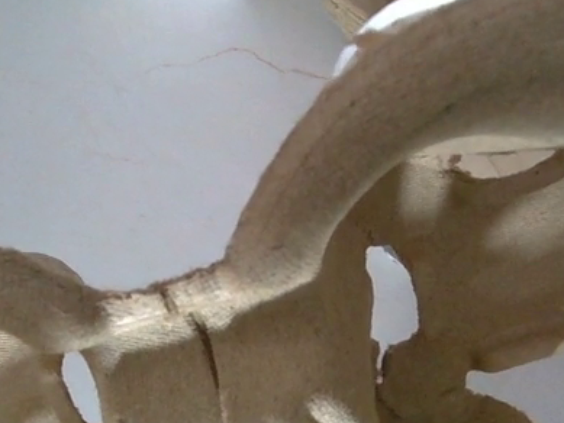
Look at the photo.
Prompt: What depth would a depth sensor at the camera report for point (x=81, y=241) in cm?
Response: Around 37.4 cm.

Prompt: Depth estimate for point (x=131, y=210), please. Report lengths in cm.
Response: That's 37.4 cm.

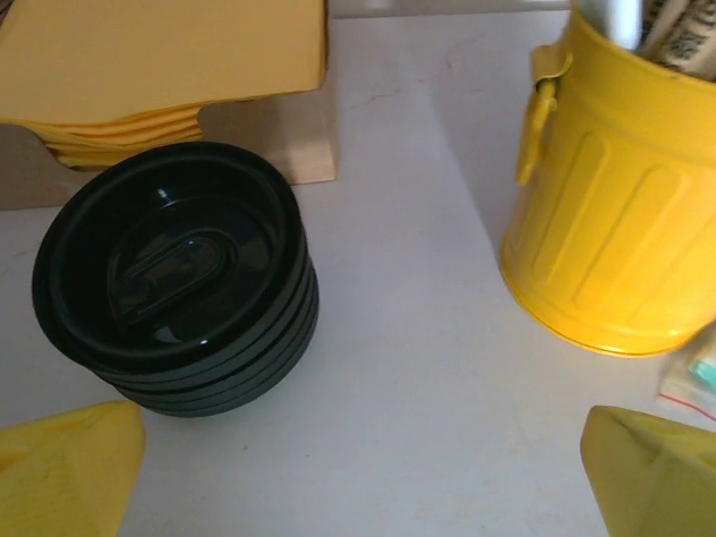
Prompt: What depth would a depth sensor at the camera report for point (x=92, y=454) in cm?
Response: Around 7.8 cm.

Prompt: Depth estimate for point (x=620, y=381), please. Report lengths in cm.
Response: That's 17.4 cm.

